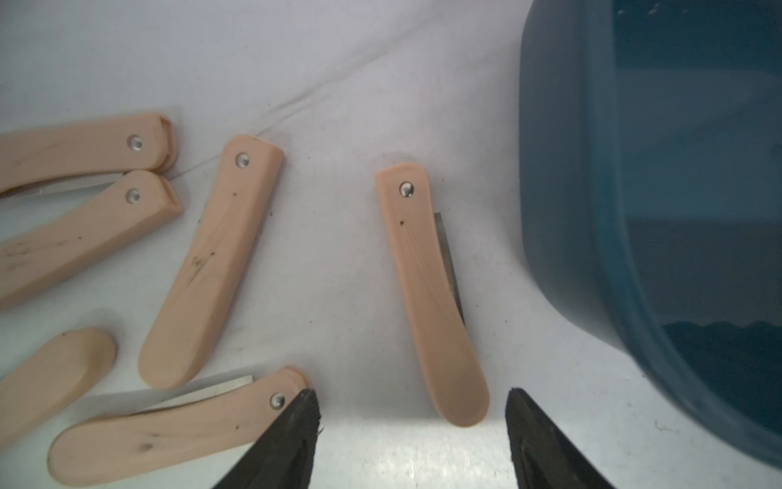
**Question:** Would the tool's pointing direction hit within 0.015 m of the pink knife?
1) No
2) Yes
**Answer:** 1)

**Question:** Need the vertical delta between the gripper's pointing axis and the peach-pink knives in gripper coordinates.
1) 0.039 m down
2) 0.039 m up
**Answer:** 2)

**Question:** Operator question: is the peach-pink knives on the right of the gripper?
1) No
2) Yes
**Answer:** 1)

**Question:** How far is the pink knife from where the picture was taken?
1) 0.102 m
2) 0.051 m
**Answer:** 1)

